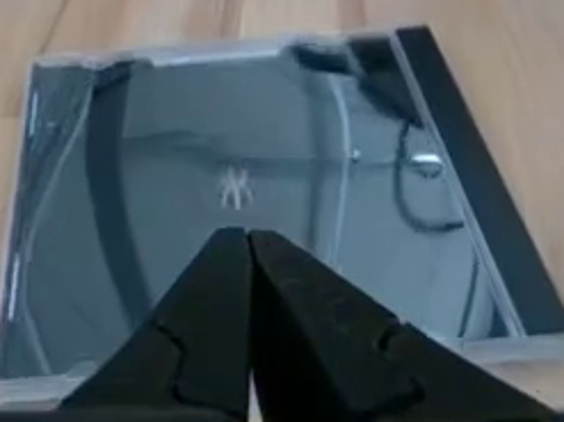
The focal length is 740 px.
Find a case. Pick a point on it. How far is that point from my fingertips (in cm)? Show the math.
Where the fingertips would meet: pixel (246, 257), depth ≈ 10.9 cm
Case: pixel (300, 138), depth ≈ 23.5 cm
Ahead = object depth - fingertip depth = 23.5 - 10.9 = 12.6 cm
Right of the fingertips ≈ 2.9 cm
Down from the fingertips ≈ -1.7 cm
Distance = sqrt(ahead^2 + right^2 + down^2) = sqrt(12.6^2 + 2.9^2 + (-1.7)^2) = 13.0 cm
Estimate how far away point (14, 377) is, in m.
0.183
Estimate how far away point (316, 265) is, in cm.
9.2
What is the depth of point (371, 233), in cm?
20.7
